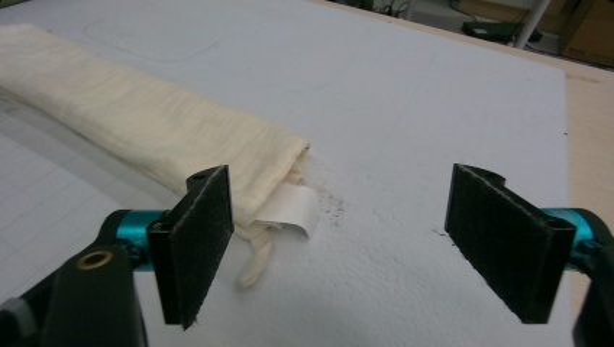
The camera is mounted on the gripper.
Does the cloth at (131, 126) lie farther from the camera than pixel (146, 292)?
Yes
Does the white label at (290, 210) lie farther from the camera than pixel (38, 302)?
Yes
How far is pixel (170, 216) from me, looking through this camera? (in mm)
72 mm
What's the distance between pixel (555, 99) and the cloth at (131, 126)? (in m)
0.358 m
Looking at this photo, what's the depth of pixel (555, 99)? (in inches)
11.4 in
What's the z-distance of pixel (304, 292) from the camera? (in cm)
15.7 cm
